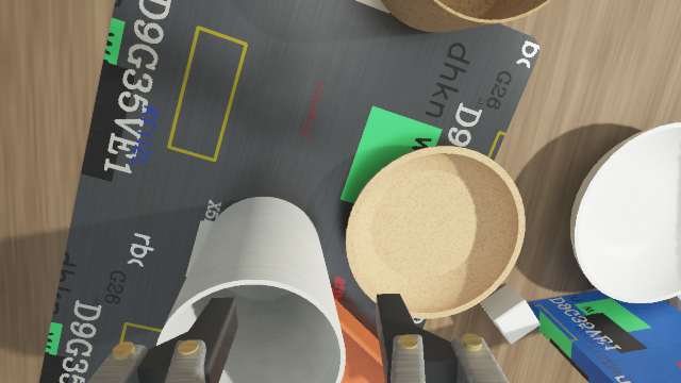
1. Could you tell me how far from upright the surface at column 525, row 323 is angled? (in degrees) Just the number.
90
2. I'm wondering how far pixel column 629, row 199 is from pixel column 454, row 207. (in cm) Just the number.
13.6
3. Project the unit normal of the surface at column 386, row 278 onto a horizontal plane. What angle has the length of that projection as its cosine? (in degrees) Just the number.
51
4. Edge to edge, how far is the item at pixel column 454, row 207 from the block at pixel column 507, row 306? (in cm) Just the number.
2.0
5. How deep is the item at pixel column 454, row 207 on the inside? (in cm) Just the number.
2.1
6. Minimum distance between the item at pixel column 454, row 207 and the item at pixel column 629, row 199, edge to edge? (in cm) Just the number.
3.2
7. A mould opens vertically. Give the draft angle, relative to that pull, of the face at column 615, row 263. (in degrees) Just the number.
55
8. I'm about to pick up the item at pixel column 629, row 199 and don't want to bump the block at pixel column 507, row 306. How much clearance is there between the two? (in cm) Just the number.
4.4
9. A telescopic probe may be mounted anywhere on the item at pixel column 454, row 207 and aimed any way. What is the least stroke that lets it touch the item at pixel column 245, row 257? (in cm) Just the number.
1.6
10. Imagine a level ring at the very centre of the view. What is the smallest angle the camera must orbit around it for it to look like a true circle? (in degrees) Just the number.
18
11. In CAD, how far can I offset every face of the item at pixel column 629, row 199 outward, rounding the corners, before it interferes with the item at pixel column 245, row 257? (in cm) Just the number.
17.0
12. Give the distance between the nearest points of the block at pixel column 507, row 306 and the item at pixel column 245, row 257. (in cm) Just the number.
13.1
